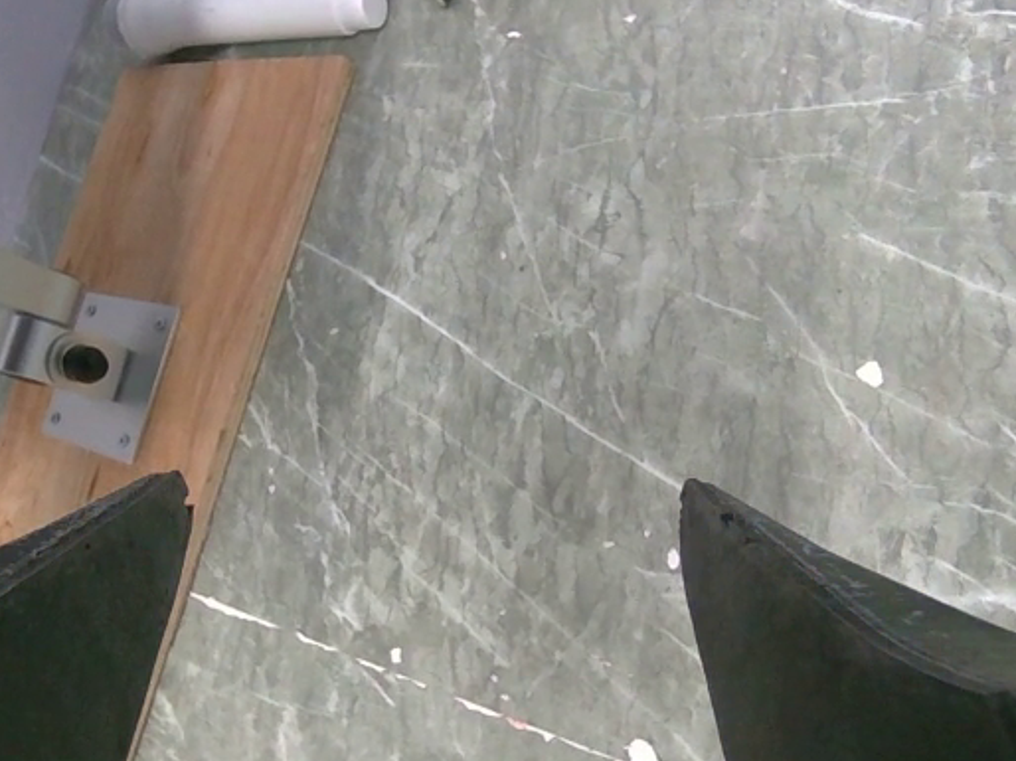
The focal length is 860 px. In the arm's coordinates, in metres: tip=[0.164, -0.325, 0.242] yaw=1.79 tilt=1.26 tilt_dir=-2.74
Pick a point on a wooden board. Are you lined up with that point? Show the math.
Wooden board: pixel (184, 232)
Spot straight below the gripper: (733, 605)
Error right in the picture ~ -0.318 m
Error up in the picture ~ 0.241 m
Picture right, in the arm's axes = (cos(yaw), sin(yaw)) = (cos(1.79), sin(1.79)) = (-0.217, 0.976)
Picture up, in the arm's axes = (-sin(yaw), cos(yaw)) = (-0.976, -0.217)
Move = error right * picture right + error up * picture up = -0.318 * (-0.217, 0.976) + 0.241 * (-0.976, -0.217) = (-0.166, -0.363) m
Target = tip + move = (0.164, -0.325) + (-0.166, -0.363) = (-0.002, -0.688) m
Distance to move = sqrt((-0.166)**2 + (-0.363)**2) = 0.399 m
Lined up (within 0.02 m)? 0.399 >= 0.02, so no
